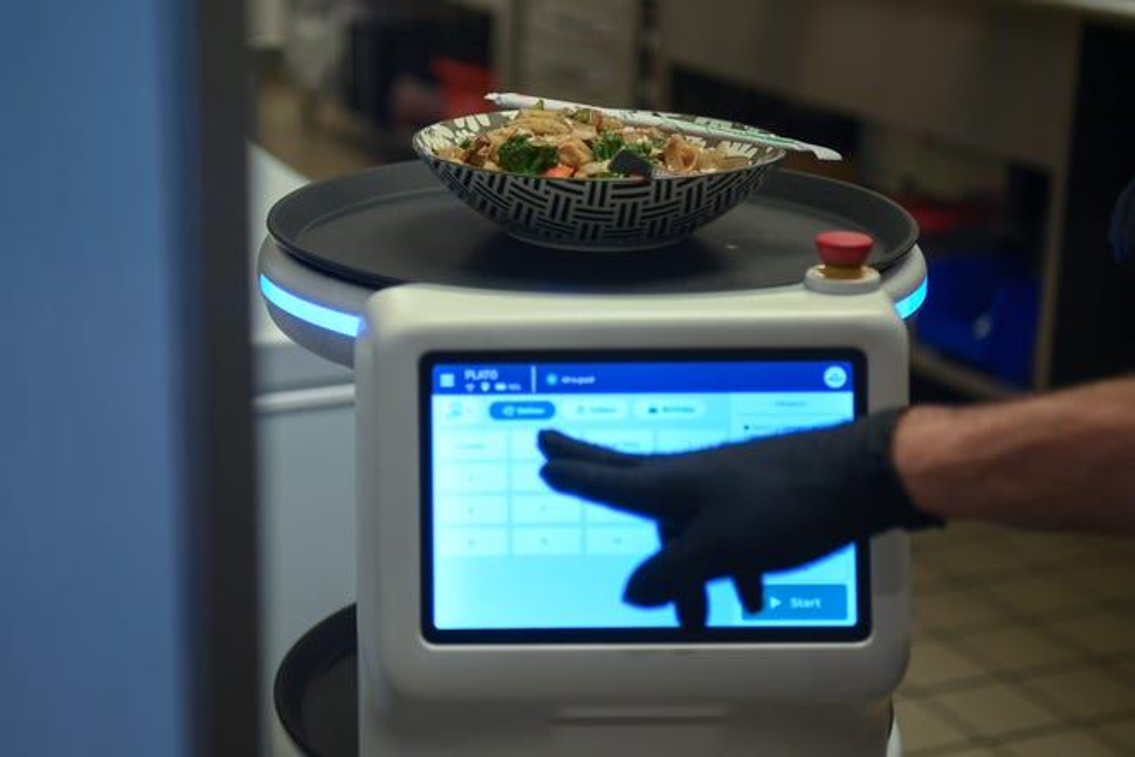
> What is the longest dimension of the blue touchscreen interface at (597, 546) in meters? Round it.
I make the blue touchscreen interface at (597, 546) about 0.2 m.
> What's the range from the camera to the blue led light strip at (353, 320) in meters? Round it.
About 1.3 m from the camera.
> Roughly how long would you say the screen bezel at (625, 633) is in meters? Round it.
Maybe 0.2 m.
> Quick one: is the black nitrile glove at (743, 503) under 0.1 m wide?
yes
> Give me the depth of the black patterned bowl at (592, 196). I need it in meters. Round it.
1.3 m or so.
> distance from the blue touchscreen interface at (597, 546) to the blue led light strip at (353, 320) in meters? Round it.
Estimated: 0.2 m.
